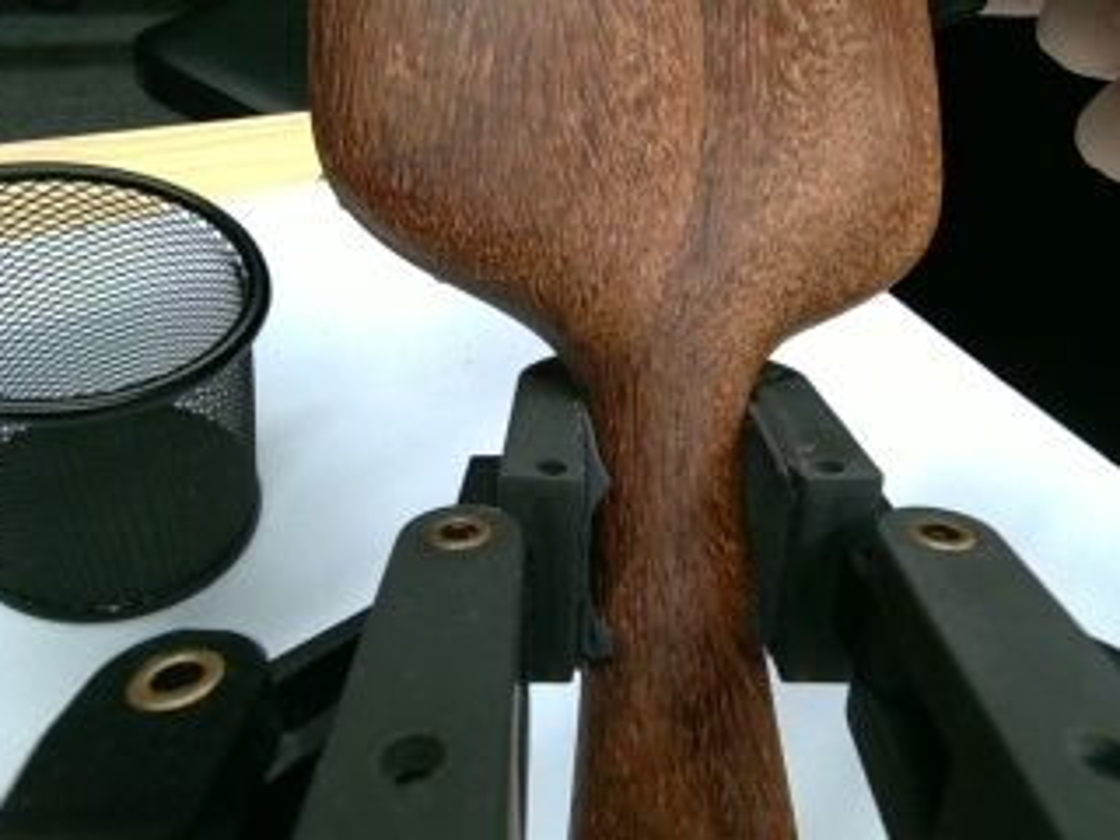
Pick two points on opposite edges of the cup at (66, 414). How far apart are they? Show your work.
Actual size ≈ 12.6 cm
Endpoints: (66, 166), (66, 617)
Size in pixels = 617 − 166 = 451 px
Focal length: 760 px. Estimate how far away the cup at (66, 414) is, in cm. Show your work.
Depth = focal length × actual size / size in pixels = 760 × 12.6 / 451 = 21.2 cm
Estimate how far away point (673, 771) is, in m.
0.07
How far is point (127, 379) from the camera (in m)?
0.22
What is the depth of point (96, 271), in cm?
20.9
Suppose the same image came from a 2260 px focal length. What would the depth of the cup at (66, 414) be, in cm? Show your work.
Depth = focal length × actual size / size in pixels = 2260 × 12.6 / 451 = 63.1 cm
